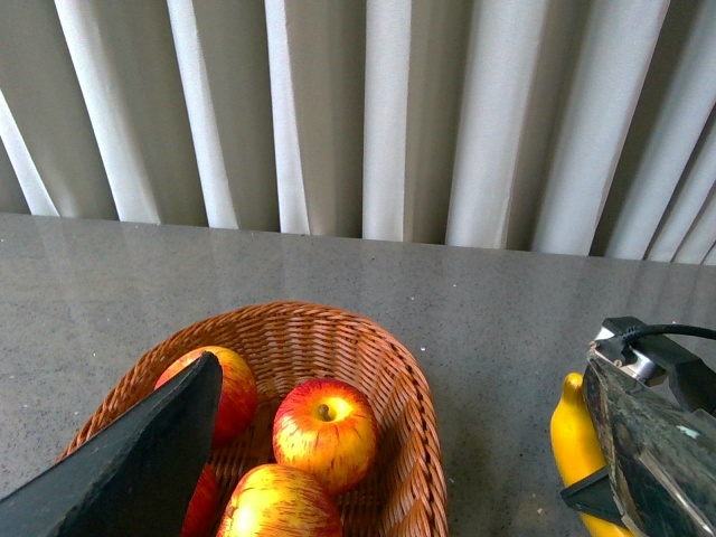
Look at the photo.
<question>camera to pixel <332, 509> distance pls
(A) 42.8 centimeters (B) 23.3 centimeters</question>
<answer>B</answer>
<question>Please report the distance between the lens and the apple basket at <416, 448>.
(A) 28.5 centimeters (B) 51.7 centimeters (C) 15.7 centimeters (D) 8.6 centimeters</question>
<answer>A</answer>
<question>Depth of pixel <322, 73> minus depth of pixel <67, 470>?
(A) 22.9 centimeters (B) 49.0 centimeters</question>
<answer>B</answer>
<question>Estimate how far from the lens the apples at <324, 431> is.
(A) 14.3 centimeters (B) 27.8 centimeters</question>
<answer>B</answer>
